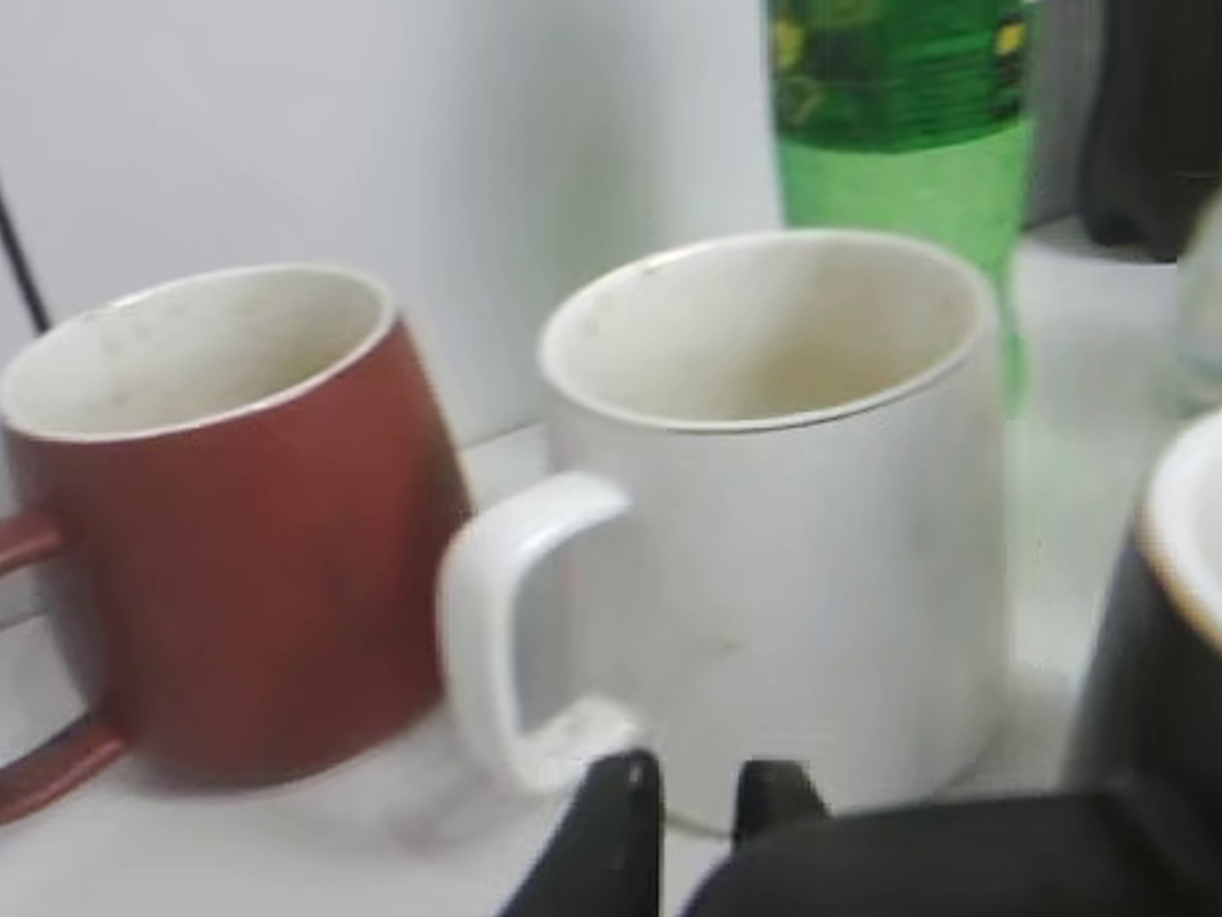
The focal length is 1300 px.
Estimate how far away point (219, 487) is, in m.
0.23
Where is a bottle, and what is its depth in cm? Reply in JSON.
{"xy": [899, 9], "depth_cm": 26.3}
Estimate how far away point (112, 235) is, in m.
0.32
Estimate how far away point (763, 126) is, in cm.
40.2
